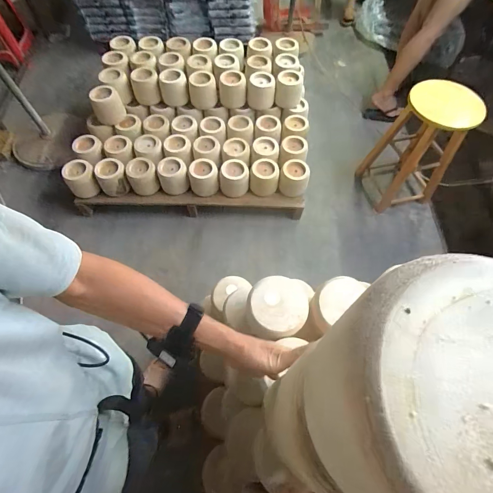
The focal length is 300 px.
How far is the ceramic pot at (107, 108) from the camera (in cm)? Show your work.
Edge pixels: (96, 86), (116, 124)
Physical size: about 20.8 cm
Apparent size = sqrt((116 - 96)^2 + (124 - 86)^2) = 43 px
Depth = focal length * physical size / apparent size = 300 * 20.8 / 43 = 145.1 cm
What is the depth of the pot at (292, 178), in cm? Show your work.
Edge pixels: (293, 159), (293, 197)
Physical size: about 18.3 cm
Apparent size = 197 - 159 = 38 px
Depth = focal length * physical size / apparent size = 300 * 18.3 / 38 = 144.5 cm
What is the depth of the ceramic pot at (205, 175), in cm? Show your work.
Edge pixels: (203, 158), (203, 197)
Physical size: about 18.2 cm
Apparent size = 197 - 158 = 39 px
Depth = focal length * physical size / apparent size = 300 * 18.2 / 39 = 140.0 cm
